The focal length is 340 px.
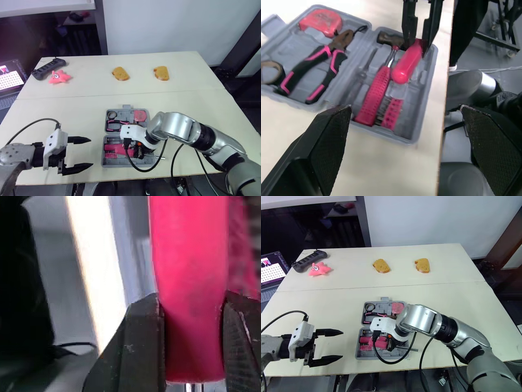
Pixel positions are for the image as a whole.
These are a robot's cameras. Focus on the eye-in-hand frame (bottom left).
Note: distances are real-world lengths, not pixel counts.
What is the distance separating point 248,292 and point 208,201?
5.7 cm

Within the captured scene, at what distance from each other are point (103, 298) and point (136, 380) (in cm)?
10.7

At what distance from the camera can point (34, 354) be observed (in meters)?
0.283

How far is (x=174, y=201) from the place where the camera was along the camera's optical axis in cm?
7.9

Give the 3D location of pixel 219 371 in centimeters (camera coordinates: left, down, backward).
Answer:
(-2.2, 1.9, -8.5)

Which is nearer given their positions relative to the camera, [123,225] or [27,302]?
[123,225]

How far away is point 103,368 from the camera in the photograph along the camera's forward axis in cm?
6.7

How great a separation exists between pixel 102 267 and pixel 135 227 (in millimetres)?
31

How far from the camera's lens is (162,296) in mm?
86

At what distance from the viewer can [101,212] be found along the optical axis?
6.26 inches

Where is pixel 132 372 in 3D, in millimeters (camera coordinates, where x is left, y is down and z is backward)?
(-1, 14, -64)

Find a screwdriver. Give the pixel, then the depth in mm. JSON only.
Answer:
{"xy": [185, 197], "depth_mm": 78}

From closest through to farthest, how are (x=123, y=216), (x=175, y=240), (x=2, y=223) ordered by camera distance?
1. (x=175, y=240)
2. (x=123, y=216)
3. (x=2, y=223)

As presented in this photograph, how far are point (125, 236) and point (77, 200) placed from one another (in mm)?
38

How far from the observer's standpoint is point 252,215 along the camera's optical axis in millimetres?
122

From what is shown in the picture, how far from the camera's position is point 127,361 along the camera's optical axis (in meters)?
0.067

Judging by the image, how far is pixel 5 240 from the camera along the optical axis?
0.851ft

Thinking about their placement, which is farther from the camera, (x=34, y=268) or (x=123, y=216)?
(x=34, y=268)
